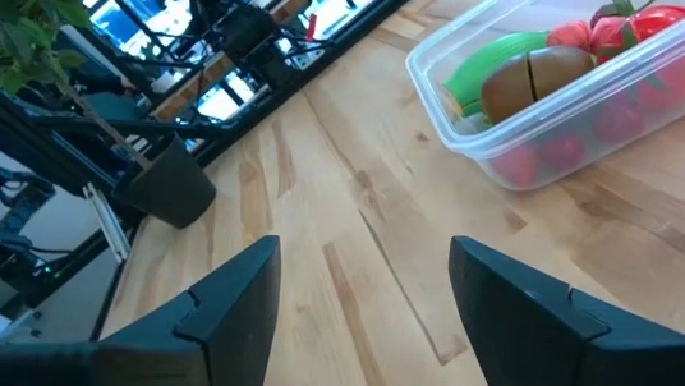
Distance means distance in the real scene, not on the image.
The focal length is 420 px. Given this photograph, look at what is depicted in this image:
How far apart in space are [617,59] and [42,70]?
536 mm

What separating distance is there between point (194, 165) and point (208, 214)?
0.073 meters

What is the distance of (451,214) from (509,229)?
0.153 feet

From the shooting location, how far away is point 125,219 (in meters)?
0.722

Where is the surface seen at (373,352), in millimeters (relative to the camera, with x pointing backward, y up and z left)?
(-257, -98, -19)

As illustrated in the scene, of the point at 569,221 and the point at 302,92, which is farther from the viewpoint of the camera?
the point at 302,92

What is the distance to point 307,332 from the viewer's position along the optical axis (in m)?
0.303

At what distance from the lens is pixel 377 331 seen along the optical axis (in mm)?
267

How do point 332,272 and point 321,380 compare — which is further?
point 332,272

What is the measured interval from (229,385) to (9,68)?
0.499 meters

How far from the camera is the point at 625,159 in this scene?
0.242 meters

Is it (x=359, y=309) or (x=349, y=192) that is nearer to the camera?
(x=359, y=309)

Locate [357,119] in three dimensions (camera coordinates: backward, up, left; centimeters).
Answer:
(-49.0, 8.7, -1.7)

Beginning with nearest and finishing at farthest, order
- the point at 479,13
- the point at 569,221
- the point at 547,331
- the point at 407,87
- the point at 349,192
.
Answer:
the point at 547,331 → the point at 569,221 → the point at 479,13 → the point at 349,192 → the point at 407,87

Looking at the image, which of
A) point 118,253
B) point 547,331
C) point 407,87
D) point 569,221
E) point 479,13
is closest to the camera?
point 547,331

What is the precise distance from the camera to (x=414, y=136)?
39.4cm

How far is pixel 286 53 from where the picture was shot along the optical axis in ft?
2.300

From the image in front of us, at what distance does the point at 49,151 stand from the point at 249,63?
1.134ft

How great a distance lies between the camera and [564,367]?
0.065 m

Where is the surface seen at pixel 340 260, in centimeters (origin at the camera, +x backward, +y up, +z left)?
(-33.6, -5.4, 0.2)

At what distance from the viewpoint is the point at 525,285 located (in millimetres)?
77

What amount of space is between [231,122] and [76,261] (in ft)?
1.293

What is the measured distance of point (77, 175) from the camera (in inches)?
26.48
